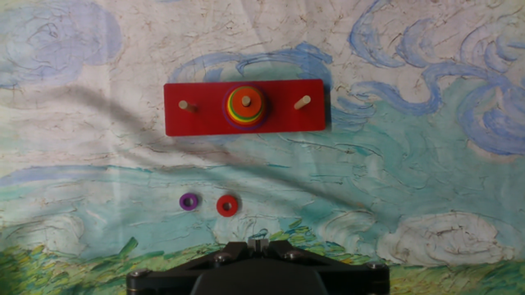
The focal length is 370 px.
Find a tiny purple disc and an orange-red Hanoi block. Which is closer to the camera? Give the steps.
Tiny purple disc: at (189, 201), depth ≈ 41.8 cm
Orange-red Hanoi block: at (235, 107), depth ≈ 37.1 cm
Compare the depths: 37.1 < 41.8
Closer to the camera: orange-red Hanoi block
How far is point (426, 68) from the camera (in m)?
0.439
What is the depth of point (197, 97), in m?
0.413
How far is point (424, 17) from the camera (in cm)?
44.0
